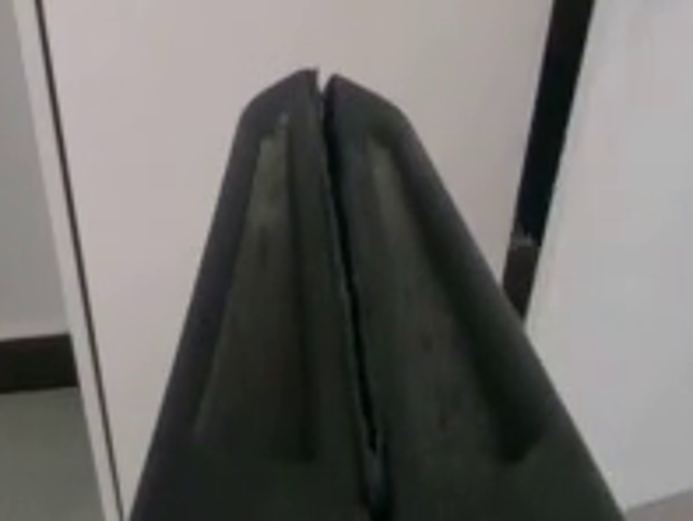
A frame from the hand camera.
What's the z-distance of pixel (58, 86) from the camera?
Roughly 22.3 inches.

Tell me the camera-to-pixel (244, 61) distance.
I'd say 22.8 inches.

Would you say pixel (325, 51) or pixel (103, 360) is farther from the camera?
My answer is pixel (103, 360).

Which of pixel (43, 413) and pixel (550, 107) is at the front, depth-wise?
Looks like pixel (550, 107).

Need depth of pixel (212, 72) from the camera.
Close to 22.8 inches.

